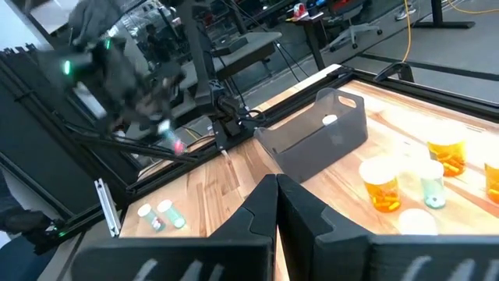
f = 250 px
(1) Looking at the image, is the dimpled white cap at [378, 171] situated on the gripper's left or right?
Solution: right
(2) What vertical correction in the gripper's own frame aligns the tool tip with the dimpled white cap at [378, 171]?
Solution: 9.5 cm down
